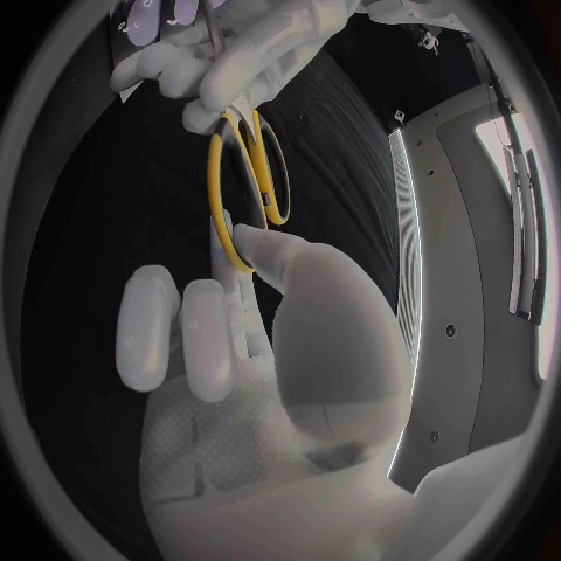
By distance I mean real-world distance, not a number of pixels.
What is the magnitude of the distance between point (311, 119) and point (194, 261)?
91.8 centimetres

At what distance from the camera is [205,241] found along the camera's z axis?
0.439 metres

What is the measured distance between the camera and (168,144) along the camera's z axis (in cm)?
38.2

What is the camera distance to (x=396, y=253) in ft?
3.988

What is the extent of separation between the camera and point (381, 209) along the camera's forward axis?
1.114 meters

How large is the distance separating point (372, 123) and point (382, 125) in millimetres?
586

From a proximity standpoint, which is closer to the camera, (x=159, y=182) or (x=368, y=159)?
(x=159, y=182)

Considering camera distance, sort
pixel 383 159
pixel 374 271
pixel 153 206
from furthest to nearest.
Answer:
pixel 383 159 > pixel 374 271 > pixel 153 206

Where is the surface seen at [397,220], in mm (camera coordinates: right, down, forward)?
(1275, -498, 1314)

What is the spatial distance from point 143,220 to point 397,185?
221.1cm

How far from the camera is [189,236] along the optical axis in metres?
0.417

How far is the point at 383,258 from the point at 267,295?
103.2 centimetres

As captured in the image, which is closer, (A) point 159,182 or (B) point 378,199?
(A) point 159,182

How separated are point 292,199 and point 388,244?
1013 millimetres

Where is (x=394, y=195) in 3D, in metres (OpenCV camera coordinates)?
(1.303, -0.740, 1.352)

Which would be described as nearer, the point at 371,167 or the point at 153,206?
the point at 153,206

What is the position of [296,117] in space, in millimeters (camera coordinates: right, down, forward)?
(112, -715, 688)

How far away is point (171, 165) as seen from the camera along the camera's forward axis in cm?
38.9

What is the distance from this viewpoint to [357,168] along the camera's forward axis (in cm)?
95.6

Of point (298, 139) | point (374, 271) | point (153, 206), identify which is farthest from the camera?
point (374, 271)

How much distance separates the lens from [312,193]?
2.287 feet

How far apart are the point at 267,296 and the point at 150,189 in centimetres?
47.1

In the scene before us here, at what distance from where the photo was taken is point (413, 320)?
968mm
